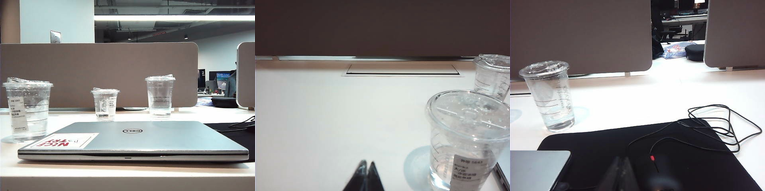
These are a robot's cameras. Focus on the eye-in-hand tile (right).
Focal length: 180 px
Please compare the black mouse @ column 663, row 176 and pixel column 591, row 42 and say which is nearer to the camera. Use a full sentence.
Between the black mouse @ column 663, row 176 and pixel column 591, row 42, the one more in the foreground is the black mouse @ column 663, row 176.
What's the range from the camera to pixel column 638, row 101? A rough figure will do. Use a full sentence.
Looking through the camera, pixel column 638, row 101 is about 0.53 m away.
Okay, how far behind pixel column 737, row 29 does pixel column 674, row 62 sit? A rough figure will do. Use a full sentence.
Relative to the camera, pixel column 674, row 62 is deeper than pixel column 737, row 29 by 0.24 m.
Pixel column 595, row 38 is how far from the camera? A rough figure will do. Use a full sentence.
The estimated depth of pixel column 595, row 38 from the camera is 0.67 m.
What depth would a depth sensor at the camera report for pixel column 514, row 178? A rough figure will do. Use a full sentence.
From the viewpoint of this photo, pixel column 514, row 178 is 0.27 m away.
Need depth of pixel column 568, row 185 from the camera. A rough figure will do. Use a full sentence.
In camera coordinates, pixel column 568, row 185 has a depth of 0.27 m.
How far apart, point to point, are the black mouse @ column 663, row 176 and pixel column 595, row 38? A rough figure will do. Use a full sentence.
The straight-line distance between the black mouse @ column 663, row 176 and pixel column 595, row 38 is 0.56 m.
